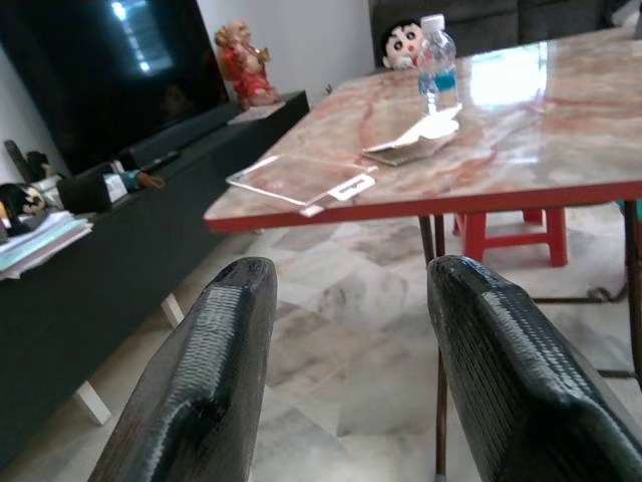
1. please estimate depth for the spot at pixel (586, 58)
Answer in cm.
80.2 centimeters
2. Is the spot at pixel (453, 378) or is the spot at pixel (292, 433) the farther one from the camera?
The spot at pixel (292, 433)
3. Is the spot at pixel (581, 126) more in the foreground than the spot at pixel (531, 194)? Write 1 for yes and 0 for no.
0
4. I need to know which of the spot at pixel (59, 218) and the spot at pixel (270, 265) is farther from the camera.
The spot at pixel (59, 218)
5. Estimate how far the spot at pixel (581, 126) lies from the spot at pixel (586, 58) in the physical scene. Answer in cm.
44.2 centimeters
